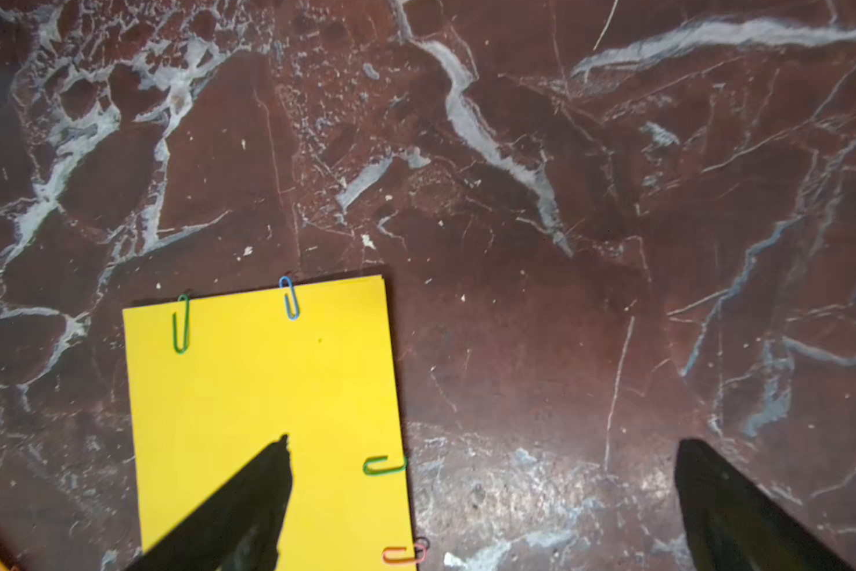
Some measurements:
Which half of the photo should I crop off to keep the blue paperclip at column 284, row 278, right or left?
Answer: right
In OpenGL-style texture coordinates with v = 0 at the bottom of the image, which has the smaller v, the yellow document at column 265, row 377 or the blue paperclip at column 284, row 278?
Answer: the yellow document
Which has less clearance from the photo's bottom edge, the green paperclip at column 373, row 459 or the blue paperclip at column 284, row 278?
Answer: the green paperclip
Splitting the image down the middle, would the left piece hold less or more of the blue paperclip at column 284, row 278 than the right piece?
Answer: more
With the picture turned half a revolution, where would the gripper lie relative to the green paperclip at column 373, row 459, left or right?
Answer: left
